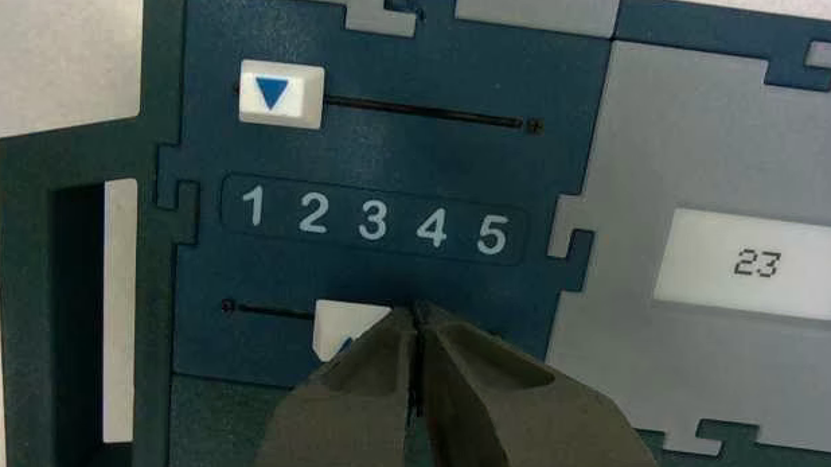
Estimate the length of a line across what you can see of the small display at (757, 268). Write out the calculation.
Actual size ≈ 2.5 cm
Edge pixels: (752, 310), (764, 218)
Apparent size = √((764 − 752)² + (310 − 218)²) = 93 px
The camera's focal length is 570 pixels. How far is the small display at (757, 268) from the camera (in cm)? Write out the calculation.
Depth = focal length × actual size ÷ apparent size = 570 × 2.5 ÷ 93 = 15.3 cm
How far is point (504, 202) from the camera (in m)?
0.14
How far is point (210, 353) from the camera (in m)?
0.15
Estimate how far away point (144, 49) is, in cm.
13.6
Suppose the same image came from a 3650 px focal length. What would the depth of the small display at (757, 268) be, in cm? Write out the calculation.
Depth = focal length × actual size ÷ apparent size = 3650 × 2.5 ÷ 93 = 98.1 cm
